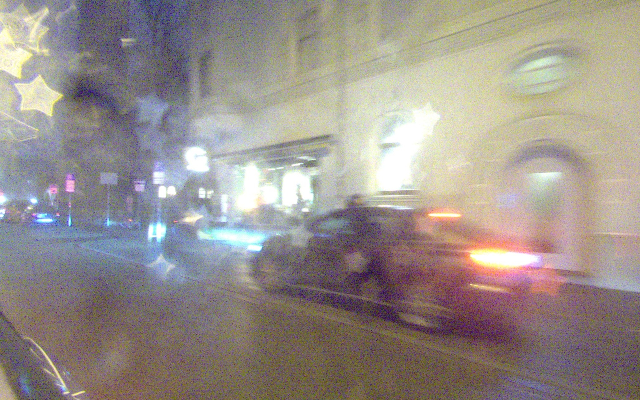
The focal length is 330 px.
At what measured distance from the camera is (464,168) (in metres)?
7.23

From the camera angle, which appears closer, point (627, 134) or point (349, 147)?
point (627, 134)

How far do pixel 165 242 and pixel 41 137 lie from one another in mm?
14938

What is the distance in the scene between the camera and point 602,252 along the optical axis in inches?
225

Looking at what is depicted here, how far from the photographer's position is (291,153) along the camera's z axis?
10.8 m

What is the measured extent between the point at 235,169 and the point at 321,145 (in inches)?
185

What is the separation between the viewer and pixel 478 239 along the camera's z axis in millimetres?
3555

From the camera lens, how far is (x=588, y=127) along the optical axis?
5858 millimetres

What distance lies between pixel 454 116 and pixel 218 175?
921 cm

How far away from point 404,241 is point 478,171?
3.99m

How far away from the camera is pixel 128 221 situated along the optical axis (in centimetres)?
2101

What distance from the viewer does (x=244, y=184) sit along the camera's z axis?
13.2 meters

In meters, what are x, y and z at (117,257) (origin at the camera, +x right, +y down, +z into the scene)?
(-5.50, 1.59, 9.23)

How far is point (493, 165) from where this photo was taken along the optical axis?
6.84 meters

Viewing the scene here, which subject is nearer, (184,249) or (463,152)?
(463,152)

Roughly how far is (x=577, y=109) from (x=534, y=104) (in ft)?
2.20

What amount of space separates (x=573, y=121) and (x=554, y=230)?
200 centimetres

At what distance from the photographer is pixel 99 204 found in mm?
38588

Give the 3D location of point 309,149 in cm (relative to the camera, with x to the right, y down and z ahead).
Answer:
(-17, -142, 983)

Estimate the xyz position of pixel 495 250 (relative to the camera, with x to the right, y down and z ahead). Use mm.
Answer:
(1878, 522, 3467)

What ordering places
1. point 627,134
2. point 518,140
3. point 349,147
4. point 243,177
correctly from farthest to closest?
point 243,177
point 349,147
point 518,140
point 627,134

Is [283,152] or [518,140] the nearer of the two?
[518,140]

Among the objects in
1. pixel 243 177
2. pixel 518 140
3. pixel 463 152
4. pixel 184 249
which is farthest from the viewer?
pixel 243 177
